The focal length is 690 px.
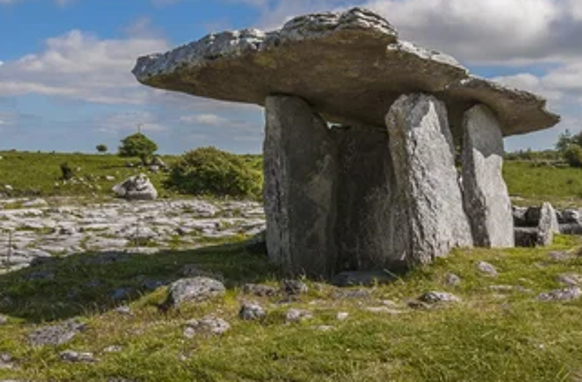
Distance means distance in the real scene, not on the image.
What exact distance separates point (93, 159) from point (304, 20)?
4881 centimetres

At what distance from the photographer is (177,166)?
42.1 metres

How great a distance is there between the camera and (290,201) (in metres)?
13.1

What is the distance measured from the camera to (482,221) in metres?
13.4

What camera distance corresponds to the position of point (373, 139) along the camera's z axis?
15.2m

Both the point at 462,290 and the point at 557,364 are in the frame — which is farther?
the point at 462,290

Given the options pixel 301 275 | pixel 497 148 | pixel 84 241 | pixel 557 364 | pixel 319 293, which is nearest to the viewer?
pixel 557 364

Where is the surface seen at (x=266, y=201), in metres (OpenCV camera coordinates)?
(-0.45, 0.19, 13.40)

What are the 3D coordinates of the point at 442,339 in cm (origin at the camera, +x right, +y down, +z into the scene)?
(172, 167, 772)

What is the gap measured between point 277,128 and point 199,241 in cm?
749

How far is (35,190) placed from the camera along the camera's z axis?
3897 centimetres

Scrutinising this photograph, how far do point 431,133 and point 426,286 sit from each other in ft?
10.3

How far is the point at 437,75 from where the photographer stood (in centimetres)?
1199

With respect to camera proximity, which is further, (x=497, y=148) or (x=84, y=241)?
(x=84, y=241)

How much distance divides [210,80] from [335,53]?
108 inches

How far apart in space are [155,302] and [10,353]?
2227mm

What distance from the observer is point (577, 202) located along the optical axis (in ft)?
115

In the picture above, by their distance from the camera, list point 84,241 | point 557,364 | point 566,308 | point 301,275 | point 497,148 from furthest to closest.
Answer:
point 84,241 → point 497,148 → point 301,275 → point 566,308 → point 557,364

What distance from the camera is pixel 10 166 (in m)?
49.5

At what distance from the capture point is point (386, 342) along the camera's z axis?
7694mm

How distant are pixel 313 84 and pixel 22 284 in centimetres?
593

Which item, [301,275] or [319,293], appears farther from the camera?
[301,275]

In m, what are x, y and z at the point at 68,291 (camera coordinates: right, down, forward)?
(-3.53, 1.60, 11.54)
